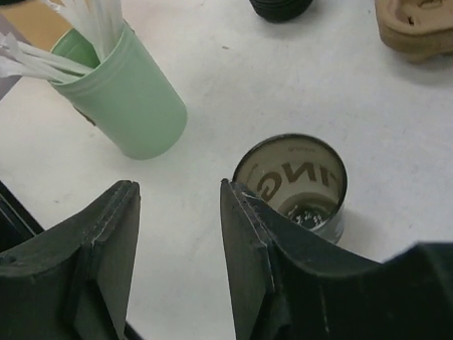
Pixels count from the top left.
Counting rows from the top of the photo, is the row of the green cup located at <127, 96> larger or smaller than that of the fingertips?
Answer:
smaller
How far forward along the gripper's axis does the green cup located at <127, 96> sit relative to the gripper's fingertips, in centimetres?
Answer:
21.9
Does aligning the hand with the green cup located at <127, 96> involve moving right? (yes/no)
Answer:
no
